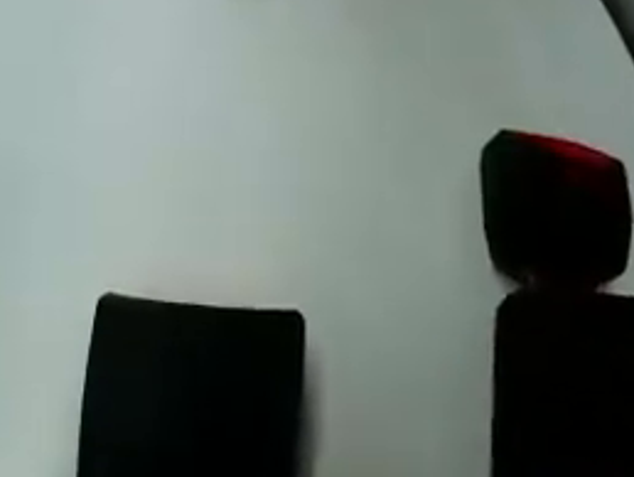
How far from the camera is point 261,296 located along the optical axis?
0.160 m

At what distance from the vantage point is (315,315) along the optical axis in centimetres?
16.0

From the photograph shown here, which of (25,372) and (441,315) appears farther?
(441,315)

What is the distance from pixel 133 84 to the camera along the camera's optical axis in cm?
18.3

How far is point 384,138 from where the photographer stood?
19.1 cm

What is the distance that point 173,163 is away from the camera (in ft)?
0.564

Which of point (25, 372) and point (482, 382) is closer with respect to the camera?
point (25, 372)

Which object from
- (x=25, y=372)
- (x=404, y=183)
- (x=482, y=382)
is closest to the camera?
(x=25, y=372)

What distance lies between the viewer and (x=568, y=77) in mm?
228

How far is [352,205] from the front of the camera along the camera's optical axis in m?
0.177

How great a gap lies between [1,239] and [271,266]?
0.299 feet

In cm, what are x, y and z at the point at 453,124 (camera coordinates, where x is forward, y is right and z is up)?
(20.0, 5.6, 4.4)

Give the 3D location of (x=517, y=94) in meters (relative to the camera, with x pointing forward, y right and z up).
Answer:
(0.215, 0.092, 0.062)

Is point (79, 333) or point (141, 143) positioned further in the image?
point (141, 143)

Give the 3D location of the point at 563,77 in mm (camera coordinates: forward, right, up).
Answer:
(227, 125, 76)

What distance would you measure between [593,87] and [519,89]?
53mm

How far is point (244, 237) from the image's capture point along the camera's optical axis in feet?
0.545

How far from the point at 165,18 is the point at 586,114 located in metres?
0.195

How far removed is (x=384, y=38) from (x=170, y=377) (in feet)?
0.555

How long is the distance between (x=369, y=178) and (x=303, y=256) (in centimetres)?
3.9

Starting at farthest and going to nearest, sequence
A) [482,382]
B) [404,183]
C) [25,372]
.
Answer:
[404,183] > [482,382] > [25,372]

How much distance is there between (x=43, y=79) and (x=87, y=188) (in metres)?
0.056

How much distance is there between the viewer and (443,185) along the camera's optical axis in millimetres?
187
